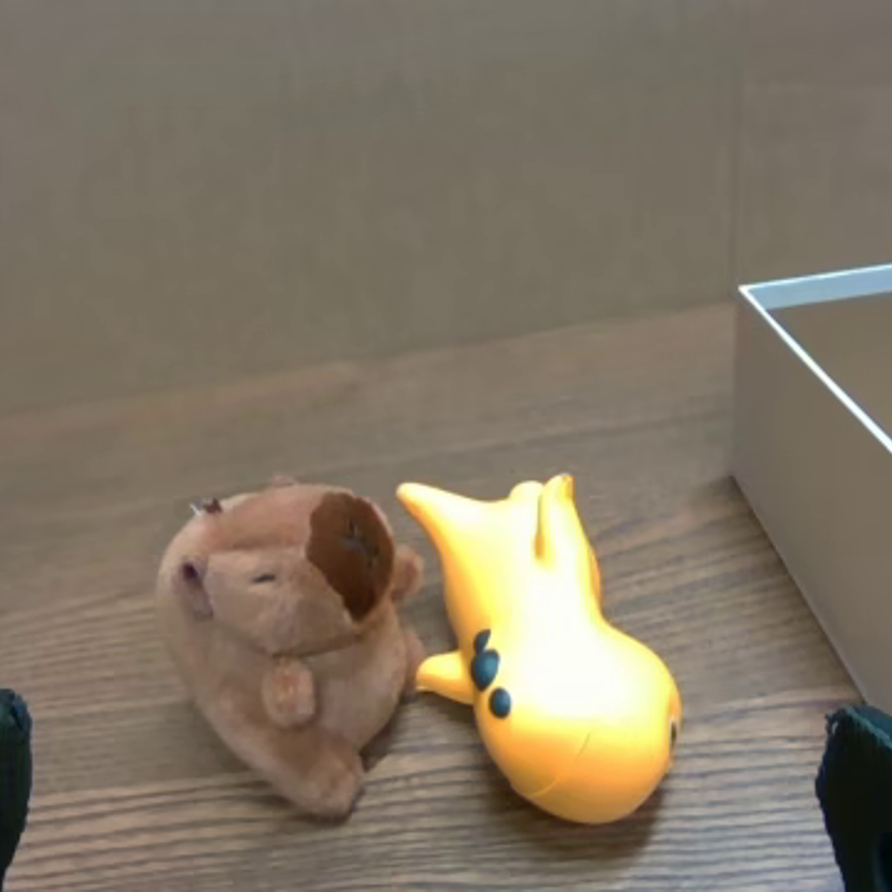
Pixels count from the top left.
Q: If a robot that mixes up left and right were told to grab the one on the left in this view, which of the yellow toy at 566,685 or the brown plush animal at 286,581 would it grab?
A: the yellow toy
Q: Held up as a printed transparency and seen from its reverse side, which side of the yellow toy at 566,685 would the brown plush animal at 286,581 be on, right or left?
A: right
